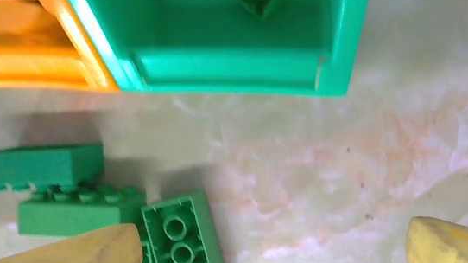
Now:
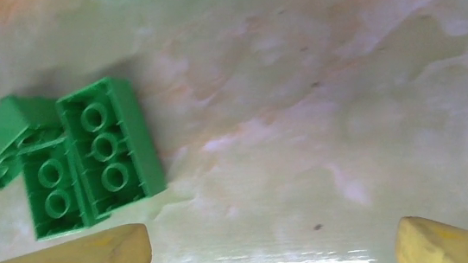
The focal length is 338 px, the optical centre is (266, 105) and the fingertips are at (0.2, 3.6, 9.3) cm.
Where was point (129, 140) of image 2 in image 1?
[204, 251]
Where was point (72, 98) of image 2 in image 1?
[157, 208]
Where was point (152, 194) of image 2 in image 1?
out of view
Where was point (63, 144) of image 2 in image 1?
[146, 247]
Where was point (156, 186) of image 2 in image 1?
out of view
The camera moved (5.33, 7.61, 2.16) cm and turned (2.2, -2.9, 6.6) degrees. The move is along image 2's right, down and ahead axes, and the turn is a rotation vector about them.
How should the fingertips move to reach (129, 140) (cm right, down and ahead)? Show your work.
Same point in image 1: (204, 251)
Lens distortion: small
With the camera's turn undone = (204, 251) rotated by (-2.2, 2.9, -6.6) degrees = (239, 271)
Disparity in y = 271 − 140 = 131 px
Pixels from centre = 271 − 105 = 166 px
Depth = (focal length × move down − pixels from centre × move ahead) ÷ disparity = (338 × 7.61 − 166 × 2.16) ÷ 131 = (2572.18 − 358.56) ÷ 131 = 2213.62 ÷ 131 = 16.9 cm
Right of the camera = (x − centre x) × depth ÷ focal length = (129 − 266) × 16.9 ÷ 338 = -6.8 cm
Down from the camera = (y − centre y) × depth ÷ focal length = (140 − 105) × 16.9 ÷ 338 = 1.8 cm
From the fingertips = (right, down, depth) − fingertips = (-6.8, 1.8, 16.9) − (0.2, 3.6, 9.3) = (-7.0, -1.8, 7.6) cm
Would closing now pinch that exact spot? no
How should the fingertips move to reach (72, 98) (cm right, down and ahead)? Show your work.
Same point in image 1: (157, 208)
Lens distortion: small
With the camera's turn undone = (157, 208) rotated by (-2.2, 2.9, -6.6) degrees = (187, 232)
Disparity in y = 232 − 98 = 134 px
Pixels from centre = 232 − 105 = 127 px
Depth = (focal length × move down − pixels from centre × move ahead) ÷ disparity = (338 × 7.61 − 127 × 2.16) ÷ 134 = (2572.18 − 274.32) ÷ 134 = 2297.86 ÷ 134 = 17.1 cm
Right of the camera = (x − centre x) × depth ÷ focal length = (72 − 266) × 17.1 ÷ 338 = -9.8 cm
Down from the camera = (y − centre y) × depth ÷ focal length = (98 − 105) × 17.1 ÷ 338 = -0.4 cm
From the fingertips = (right, down, depth) − fingertips = (-9.8, -0.4, 17.1) − (0.2, 3.6, 9.3) = (-10.0, -4.0, 7.8) cm
Would closing now pinch that exact spot? no
